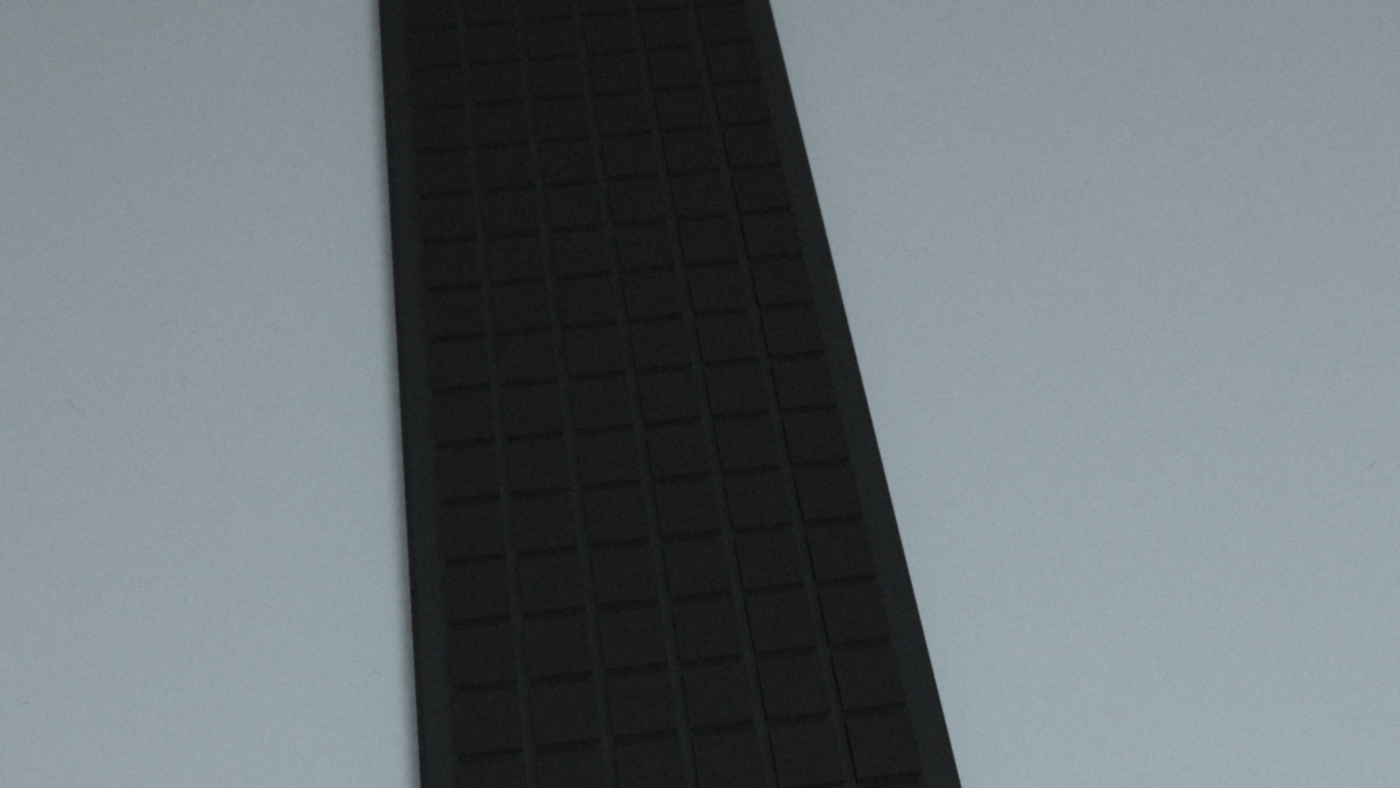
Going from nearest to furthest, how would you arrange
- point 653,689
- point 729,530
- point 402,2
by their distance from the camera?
1. point 653,689
2. point 729,530
3. point 402,2

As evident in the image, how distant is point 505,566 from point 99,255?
18.2 cm

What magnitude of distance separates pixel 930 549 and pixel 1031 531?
29 mm

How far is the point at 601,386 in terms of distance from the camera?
1.763 ft

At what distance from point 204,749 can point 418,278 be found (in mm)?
153

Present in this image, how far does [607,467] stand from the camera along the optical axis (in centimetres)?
52.0

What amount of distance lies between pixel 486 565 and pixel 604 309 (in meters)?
0.09

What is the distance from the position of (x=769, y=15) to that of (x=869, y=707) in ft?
0.86

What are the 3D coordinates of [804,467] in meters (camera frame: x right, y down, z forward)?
(0.028, 0.020, 0.525)

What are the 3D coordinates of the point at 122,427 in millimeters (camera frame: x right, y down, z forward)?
(-164, 10, 548)

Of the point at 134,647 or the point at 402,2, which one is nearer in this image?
the point at 134,647

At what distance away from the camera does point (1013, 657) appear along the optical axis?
505 mm

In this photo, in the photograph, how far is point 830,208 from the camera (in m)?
0.60

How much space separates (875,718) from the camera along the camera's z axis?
1.554ft

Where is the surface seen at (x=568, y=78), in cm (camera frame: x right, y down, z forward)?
(-4.2, -10.1, 61.5)

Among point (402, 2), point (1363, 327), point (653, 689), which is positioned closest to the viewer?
point (653, 689)

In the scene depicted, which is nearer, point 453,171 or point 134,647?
point 134,647

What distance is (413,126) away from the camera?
60.5 cm

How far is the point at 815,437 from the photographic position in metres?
0.53

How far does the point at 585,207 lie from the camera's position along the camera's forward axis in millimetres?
580

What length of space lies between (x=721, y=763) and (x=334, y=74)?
0.953 ft

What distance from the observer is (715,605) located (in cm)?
49.3

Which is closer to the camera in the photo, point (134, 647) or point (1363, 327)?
point (134, 647)
